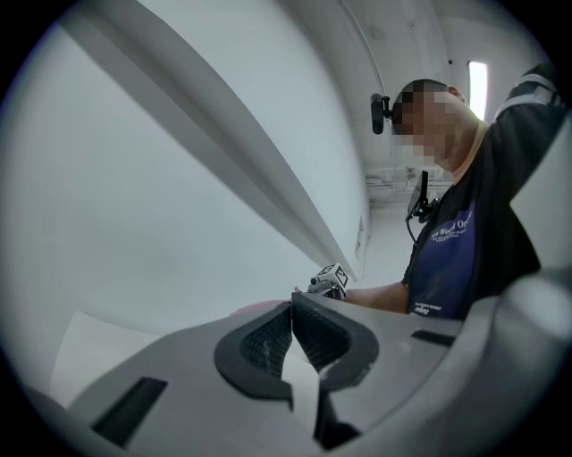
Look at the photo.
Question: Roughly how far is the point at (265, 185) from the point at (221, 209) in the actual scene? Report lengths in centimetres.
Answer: approximately 26 cm

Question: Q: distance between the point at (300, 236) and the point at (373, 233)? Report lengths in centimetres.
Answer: approximately 220 cm

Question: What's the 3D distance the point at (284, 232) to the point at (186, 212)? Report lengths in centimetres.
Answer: approximately 50 cm

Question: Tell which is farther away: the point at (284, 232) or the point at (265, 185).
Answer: the point at (284, 232)

